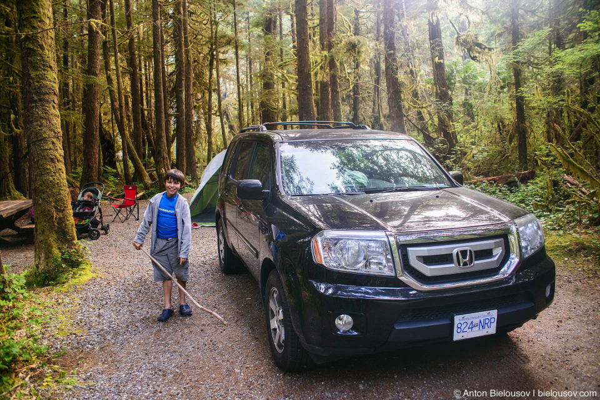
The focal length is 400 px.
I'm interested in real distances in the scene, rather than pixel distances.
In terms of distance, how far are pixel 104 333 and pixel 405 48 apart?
15.1 meters

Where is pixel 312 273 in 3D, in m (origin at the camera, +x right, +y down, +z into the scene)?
(0.09, 0.52, 2.89)

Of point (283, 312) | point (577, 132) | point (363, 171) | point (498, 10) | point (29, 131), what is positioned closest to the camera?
point (283, 312)

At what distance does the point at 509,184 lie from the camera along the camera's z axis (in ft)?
39.2

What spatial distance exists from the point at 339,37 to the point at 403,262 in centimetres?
1690

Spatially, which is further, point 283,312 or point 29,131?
point 29,131

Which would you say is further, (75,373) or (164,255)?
(164,255)

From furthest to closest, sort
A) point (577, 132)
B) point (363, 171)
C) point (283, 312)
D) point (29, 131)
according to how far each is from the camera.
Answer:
1. point (577, 132)
2. point (29, 131)
3. point (363, 171)
4. point (283, 312)

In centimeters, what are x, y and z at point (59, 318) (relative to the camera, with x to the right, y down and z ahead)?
(-282, 139, 473)

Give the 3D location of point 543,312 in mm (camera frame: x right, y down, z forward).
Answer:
(2710, 1249, 4500)

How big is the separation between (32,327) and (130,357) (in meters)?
1.39

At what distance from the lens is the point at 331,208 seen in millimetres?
3367

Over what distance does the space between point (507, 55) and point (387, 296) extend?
547 inches

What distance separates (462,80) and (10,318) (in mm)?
20433

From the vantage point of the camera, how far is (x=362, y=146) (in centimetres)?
448

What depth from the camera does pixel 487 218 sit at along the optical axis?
3.16 m

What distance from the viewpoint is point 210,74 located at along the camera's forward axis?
23.8m

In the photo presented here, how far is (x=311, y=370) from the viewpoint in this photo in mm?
3441

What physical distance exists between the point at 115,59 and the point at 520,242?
16.8 meters

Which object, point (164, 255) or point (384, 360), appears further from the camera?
point (164, 255)

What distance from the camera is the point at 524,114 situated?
14102 mm

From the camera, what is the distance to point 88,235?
9.34 metres

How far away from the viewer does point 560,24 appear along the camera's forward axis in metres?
12.8
